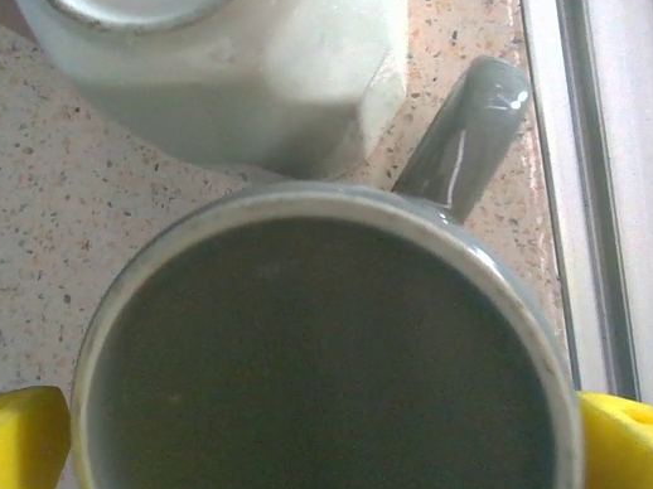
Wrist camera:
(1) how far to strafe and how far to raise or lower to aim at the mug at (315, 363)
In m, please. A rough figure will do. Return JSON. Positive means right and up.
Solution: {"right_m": 0.00, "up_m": 0.02}
